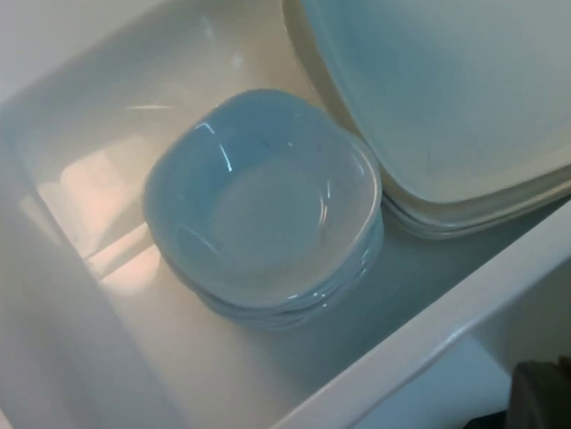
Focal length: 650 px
direct distance point <298, 146>–point <194, 307> (meters): 0.133
point <178, 162> distance from viewpoint (meters): 0.397
point <194, 307> distance to camera (meters): 0.445
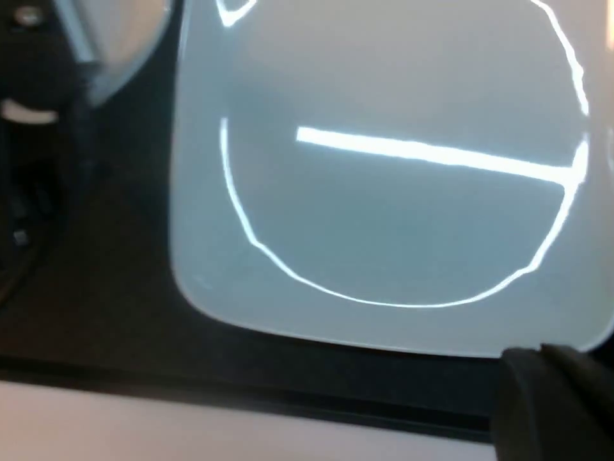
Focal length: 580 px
direct distance point <117, 53>–point <369, 175> (meters): 0.153
point <369, 175> distance from viewpoint (meters): 0.318
point <286, 80> distance to camera (meters): 0.324
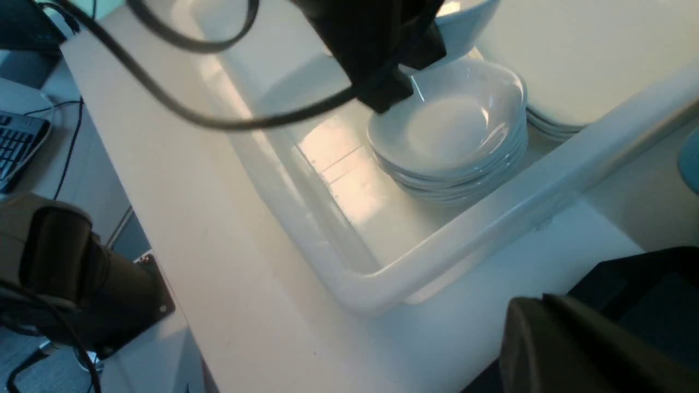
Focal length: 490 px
direct distance point <562, 24>–point <275, 283> (meters): 0.382
point <529, 202> distance from viewpoint (meters): 0.312
point <262, 93> distance to camera (meters): 0.598
